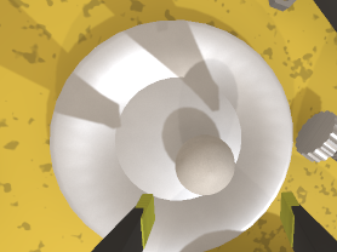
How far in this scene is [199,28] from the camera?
0.168 m

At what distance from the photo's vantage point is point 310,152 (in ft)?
0.553

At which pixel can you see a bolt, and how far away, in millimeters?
(329, 139), 159 millimeters

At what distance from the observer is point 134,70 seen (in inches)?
7.05

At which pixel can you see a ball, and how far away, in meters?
(205, 165), 0.155 meters

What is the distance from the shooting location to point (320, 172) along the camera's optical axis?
0.202m

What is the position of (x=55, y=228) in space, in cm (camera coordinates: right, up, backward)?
(-7.5, -7.1, -20.5)

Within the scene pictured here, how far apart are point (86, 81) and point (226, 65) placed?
0.090 meters

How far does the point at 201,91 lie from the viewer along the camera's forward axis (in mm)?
187

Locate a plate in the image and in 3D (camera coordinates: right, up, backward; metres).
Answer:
(153,115), at (-0.008, 0.008, -0.190)

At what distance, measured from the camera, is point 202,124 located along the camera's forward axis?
19.1 cm

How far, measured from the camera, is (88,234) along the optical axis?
20.6 cm

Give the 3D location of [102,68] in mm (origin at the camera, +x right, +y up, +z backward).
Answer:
(-39, 36, -174)

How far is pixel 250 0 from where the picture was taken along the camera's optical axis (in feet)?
0.598
